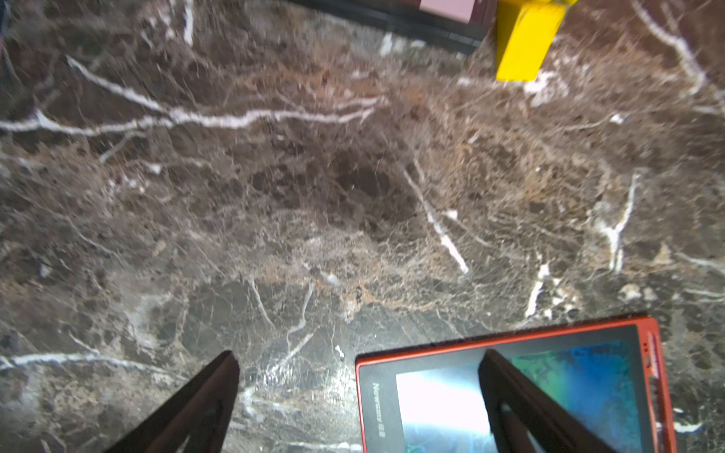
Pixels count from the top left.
Taking depth into account, the small yellow block located at (524, 42) and the spot at (241, 102) are 20.2 cm apart.
The depth of the small yellow block located at (524, 42) is 17.1 cm.
The distance between the lens and the spot at (457, 279) is 18.6 cm.
The vector from the spot at (327, 410) to the spot at (457, 279) has a length of 12.9 cm.
A straight line from the spot at (68, 336) to the spot at (327, 93) would be 25.0 cm long.
The real-world distance between the spot at (520, 26) and the spot at (188, 422) is approximately 24.8 cm.
When the spot at (188, 422) and the spot at (327, 93) are compared by distance to the camera, the closer is the spot at (188, 422).
